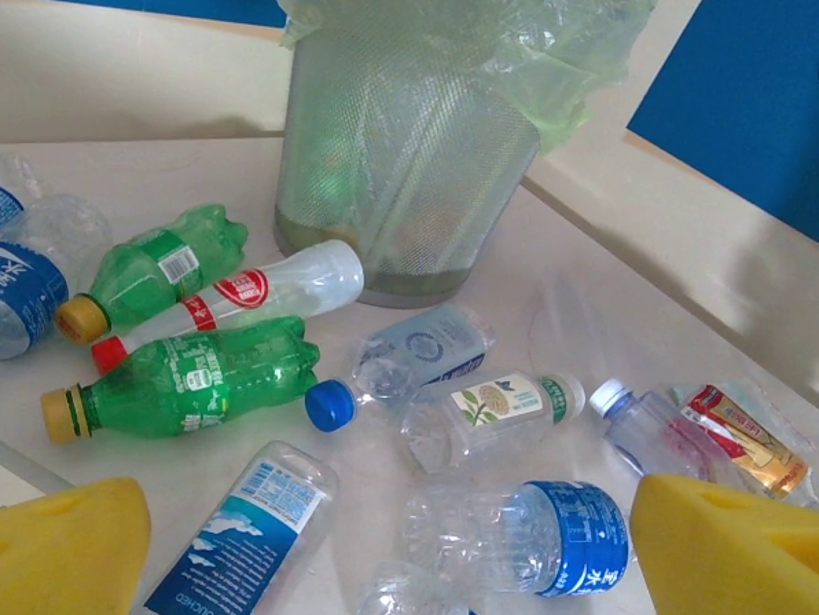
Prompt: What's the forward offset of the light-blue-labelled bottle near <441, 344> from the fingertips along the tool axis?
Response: 27.5 cm

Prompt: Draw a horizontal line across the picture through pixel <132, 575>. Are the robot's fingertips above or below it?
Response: Above

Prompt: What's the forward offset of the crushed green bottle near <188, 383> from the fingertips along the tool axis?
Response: 19.0 cm

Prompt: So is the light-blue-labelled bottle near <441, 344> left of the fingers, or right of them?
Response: Right

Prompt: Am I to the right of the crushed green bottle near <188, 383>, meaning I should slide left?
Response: Yes

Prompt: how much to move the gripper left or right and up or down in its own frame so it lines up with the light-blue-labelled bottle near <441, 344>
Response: Right 4.1 cm; down 12.7 cm

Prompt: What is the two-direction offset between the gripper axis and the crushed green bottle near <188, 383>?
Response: Left 11.3 cm; down 10.4 cm

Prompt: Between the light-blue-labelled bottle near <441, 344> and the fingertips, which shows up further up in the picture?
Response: The light-blue-labelled bottle near <441, 344>

